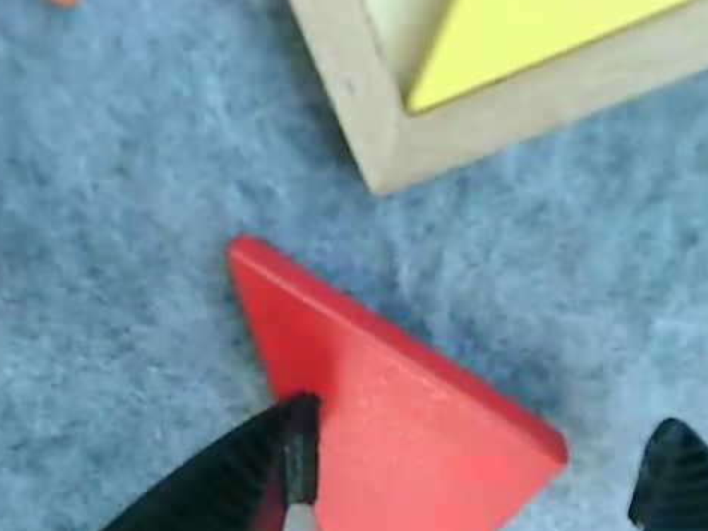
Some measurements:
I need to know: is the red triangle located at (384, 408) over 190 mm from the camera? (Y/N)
N.

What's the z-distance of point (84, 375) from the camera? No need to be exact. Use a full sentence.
The camera is separated from point (84, 375) by 125 mm.

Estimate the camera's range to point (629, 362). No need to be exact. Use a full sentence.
The camera is separated from point (629, 362) by 121 mm.

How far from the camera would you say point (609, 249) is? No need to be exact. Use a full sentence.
Seen from the camera, point (609, 249) lies at a depth of 113 mm.

